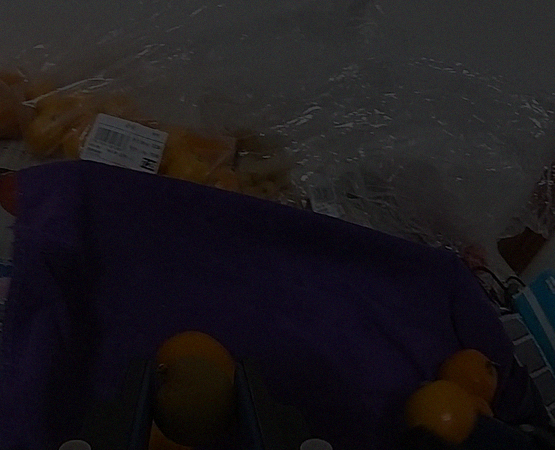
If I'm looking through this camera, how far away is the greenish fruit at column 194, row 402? Around 97 mm.
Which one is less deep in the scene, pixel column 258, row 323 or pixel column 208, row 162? Pixel column 258, row 323.
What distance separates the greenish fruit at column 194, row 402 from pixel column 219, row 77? Around 256 mm.
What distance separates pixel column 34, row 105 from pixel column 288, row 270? Around 221 mm.
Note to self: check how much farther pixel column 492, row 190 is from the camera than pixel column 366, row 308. Around 48 mm.
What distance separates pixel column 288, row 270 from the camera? Around 280 mm.
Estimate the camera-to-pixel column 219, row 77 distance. Around 298 mm.
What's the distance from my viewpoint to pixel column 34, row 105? Around 264 mm.
